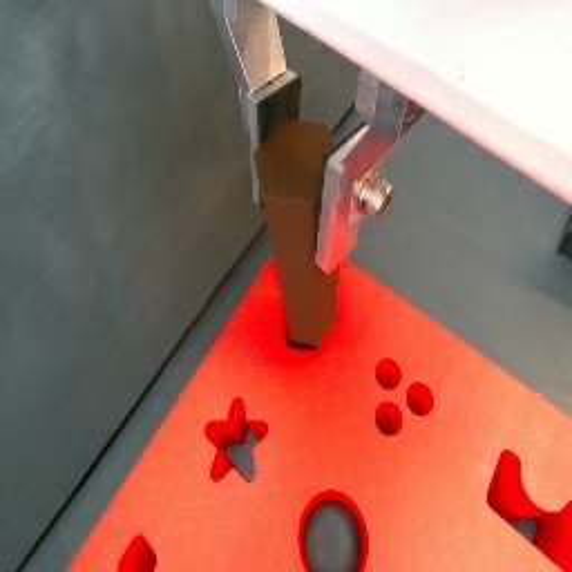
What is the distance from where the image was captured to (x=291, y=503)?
188 mm

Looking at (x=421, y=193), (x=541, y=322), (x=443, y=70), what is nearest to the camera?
(x=443, y=70)

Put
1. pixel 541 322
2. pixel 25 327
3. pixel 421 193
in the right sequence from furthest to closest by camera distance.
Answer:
pixel 421 193
pixel 541 322
pixel 25 327

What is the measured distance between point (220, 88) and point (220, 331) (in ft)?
0.499

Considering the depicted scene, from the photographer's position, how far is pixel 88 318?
25.0 cm

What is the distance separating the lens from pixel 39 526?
0.240 meters

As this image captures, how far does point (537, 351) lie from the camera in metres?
0.251

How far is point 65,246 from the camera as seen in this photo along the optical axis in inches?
9.47

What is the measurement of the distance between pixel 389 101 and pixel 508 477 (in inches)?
7.02

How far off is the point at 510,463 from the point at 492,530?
32 millimetres

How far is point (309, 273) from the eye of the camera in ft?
0.505

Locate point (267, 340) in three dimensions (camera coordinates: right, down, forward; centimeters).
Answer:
(-0.8, 2.5, 22.6)

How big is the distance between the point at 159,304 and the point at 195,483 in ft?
0.380

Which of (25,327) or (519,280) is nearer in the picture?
(25,327)

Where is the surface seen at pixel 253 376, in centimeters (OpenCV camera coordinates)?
(-1.6, 4.1, 21.8)

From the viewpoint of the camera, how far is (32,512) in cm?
23.8

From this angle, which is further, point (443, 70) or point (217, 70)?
point (217, 70)

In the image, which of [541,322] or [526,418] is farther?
[541,322]

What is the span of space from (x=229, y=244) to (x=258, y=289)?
72 millimetres

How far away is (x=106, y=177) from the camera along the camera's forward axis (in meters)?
0.251

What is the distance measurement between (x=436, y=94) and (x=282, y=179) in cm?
6.8

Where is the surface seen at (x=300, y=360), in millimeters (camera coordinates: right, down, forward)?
(13, 34, 218)

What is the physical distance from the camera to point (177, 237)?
0.915ft
